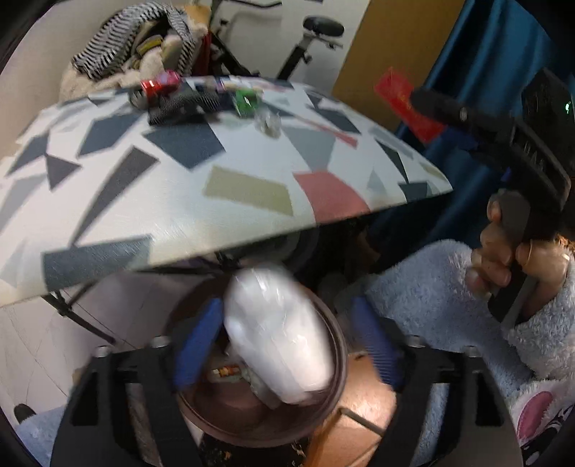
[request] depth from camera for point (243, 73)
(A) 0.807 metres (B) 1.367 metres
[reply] (A)
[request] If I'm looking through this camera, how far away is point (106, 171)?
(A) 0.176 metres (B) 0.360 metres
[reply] (A)
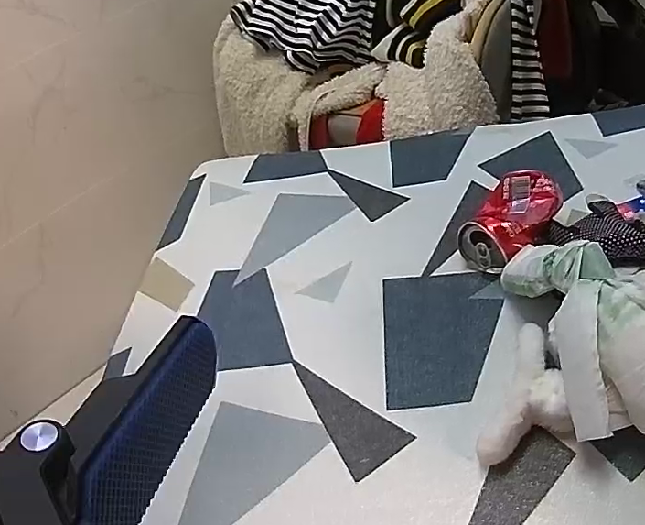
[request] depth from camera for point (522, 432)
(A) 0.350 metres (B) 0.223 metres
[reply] (A)
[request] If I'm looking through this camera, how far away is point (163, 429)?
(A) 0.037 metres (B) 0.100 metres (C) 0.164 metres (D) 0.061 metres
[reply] (B)
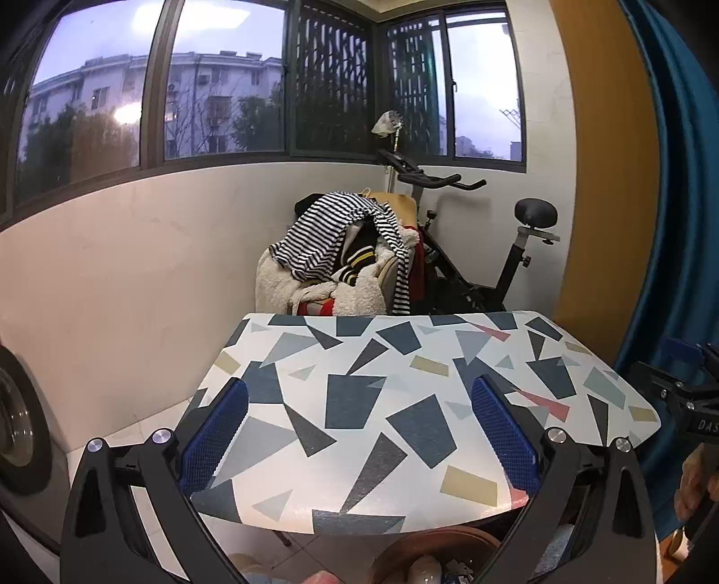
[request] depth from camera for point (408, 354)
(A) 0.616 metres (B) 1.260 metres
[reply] (A)
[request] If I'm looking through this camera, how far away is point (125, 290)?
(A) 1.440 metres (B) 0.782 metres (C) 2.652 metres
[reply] (B)
